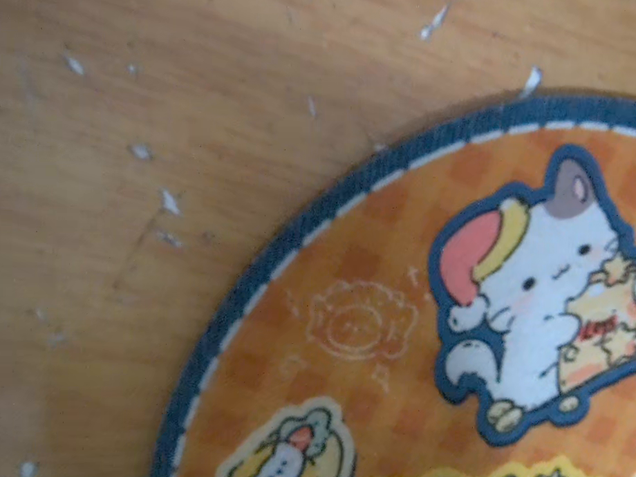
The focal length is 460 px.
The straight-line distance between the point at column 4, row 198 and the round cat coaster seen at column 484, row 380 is 0.10 meters.
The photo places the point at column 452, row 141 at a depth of 0.09 meters.
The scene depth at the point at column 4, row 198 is 0.08 meters.
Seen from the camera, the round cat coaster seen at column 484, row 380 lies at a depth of 0.10 meters.
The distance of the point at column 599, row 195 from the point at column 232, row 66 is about 0.08 meters.
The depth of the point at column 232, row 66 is 0.08 meters.
